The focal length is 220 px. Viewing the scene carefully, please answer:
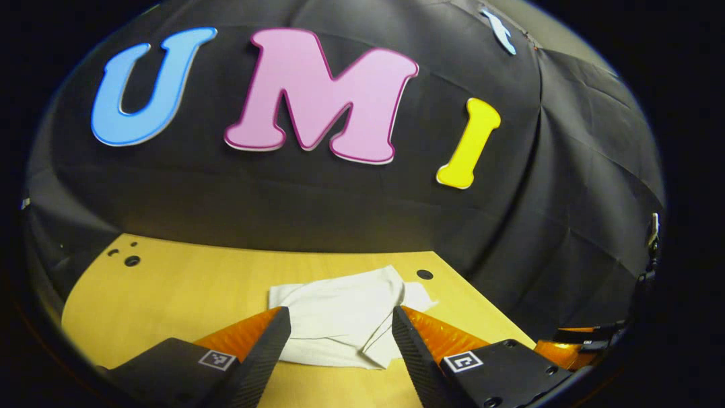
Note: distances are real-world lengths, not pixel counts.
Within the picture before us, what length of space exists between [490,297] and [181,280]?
42.09 inches

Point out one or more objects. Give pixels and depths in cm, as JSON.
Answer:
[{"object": "white trousers", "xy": [344, 314], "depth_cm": 38.1}, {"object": "wooden table", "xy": [182, 291], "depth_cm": 30.8}]

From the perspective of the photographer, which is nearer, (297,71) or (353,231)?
(297,71)

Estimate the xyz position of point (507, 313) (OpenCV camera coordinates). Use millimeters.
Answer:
(643, 512, 654)

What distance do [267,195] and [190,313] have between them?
0.337 metres

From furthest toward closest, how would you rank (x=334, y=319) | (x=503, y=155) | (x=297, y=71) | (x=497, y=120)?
(x=503, y=155)
(x=497, y=120)
(x=334, y=319)
(x=297, y=71)

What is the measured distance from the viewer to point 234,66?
0.263 m

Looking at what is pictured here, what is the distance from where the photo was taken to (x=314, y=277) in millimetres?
498

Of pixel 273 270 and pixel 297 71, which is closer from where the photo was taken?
pixel 297 71

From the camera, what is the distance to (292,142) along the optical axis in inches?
15.13

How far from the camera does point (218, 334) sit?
76mm

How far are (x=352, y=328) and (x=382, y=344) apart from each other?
68 mm

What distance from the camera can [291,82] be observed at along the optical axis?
1.033 feet

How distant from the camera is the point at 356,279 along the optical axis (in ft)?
1.666

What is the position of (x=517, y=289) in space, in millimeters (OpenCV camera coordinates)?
(642, 374, 643)

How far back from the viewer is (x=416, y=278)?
567mm

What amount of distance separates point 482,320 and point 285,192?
1.981ft

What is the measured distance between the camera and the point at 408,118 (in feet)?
1.367
